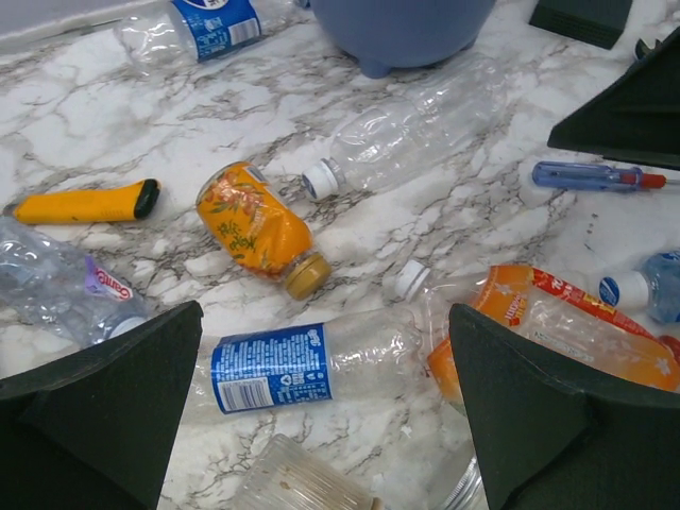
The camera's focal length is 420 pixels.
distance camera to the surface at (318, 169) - 36.2 cm
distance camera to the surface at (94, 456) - 8.5 cm
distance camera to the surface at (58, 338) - 33.5 cm
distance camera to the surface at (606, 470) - 6.3 cm
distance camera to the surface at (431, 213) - 38.9 cm
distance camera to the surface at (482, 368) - 11.5 cm
